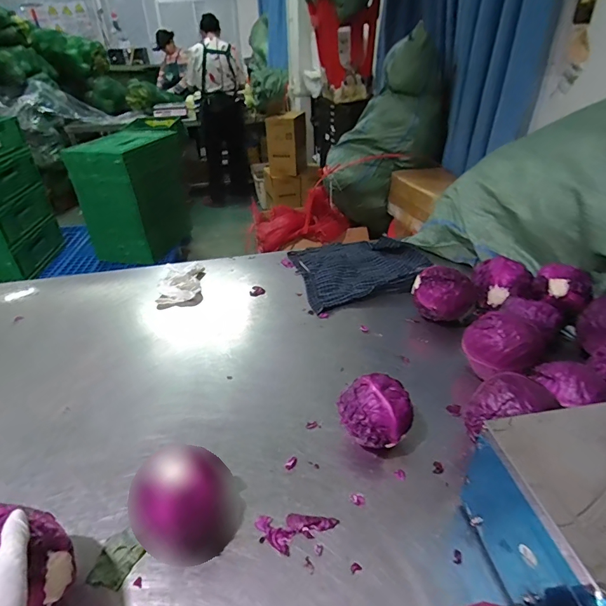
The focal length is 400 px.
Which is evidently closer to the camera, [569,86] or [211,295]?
[211,295]

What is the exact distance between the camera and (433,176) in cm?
175.1

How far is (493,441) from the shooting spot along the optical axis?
1.412 ft

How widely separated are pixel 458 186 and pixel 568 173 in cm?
28.9

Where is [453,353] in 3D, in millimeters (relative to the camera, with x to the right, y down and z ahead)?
(298, 100, 785)

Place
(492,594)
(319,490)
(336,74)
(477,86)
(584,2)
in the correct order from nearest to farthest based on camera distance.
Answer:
(492,594)
(319,490)
(584,2)
(477,86)
(336,74)

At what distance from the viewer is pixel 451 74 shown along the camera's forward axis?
1788 millimetres

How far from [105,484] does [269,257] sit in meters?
0.73

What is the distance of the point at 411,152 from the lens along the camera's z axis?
5.861 ft

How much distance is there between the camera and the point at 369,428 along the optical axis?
56.3cm

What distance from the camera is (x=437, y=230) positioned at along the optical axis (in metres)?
1.06

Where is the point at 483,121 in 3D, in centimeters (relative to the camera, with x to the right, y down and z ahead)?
(76.4, -76.7, 167.3)

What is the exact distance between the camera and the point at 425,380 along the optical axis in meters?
0.73

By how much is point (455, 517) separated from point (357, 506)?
0.420 feet

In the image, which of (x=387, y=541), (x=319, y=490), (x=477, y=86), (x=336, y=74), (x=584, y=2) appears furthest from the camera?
(x=336, y=74)

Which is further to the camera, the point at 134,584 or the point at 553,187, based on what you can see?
the point at 553,187

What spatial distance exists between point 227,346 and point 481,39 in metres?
1.74

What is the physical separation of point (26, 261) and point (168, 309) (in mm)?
1828

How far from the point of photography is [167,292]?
984mm

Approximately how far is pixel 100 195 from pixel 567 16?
2252mm

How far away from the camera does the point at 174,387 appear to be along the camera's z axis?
28.81 inches

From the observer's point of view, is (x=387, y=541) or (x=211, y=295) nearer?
(x=387, y=541)

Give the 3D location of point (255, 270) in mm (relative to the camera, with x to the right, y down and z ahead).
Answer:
(-133, -89, 1098)
